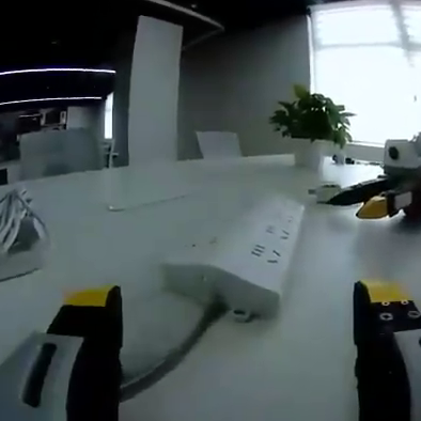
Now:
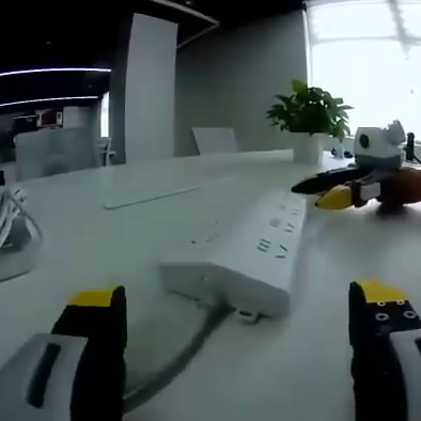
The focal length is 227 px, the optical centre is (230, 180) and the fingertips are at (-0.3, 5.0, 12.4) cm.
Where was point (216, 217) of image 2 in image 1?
[216, 222]
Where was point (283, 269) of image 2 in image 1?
[275, 273]
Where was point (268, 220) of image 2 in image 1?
[264, 226]
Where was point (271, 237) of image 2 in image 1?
[266, 243]
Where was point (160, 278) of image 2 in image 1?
[162, 277]
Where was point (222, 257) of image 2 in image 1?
[219, 259]
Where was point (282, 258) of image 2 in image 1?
[274, 262]
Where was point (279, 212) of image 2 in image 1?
[276, 218]
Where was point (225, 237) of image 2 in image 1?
[223, 241]
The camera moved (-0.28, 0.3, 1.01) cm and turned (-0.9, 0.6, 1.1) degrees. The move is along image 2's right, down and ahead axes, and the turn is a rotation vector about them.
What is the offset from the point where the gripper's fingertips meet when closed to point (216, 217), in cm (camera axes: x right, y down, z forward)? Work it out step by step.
Same point in image 1: (216, 222)
Lens distortion: small
Without the rotation = (216, 222) rotated by (0.9, -0.6, -1.1) degrees = (214, 219)
Parallax in x = 214 − 216 = -2 px, too small to triangulate
Depth ≈ 28.1 cm
Right of the camera = (x − centre x) × depth / focal length = (216 − 230) × 28.1 / 227 = -1.7 cm
Down from the camera = (y − centre y) × depth / focal length = (217 − 180) × 28.1 / 227 = 4.6 cm
From the fingertips = (right, down, depth) − fingertips = (-1.7, 4.6, 28.1) − (-0.3, 5.0, 12.4) = (-1.4, -0.4, 15.7) cm
If I closed now, would that point be between the fingertips? no
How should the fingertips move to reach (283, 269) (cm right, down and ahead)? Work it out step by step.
Same point in image 1: (275, 273)
Lens distortion: small
Without the rotation = (275, 273) rotated by (0.9, -0.6, -1.1) degrees = (274, 268)
Parallax in x = 274 − 283 = -9 px, too small to triangulate
Depth ≈ 13.2 cm
Right of the camera ≈ 3.3 cm
Down from the camera ≈ 5.6 cm
From the fingertips = (right, down, depth) − fingertips = (3.3, 5.6, 13.2) − (-0.3, 5.0, 12.4) = (3.6, 0.6, 0.8) cm
If I closed now, would that point be between the fingertips? maybe
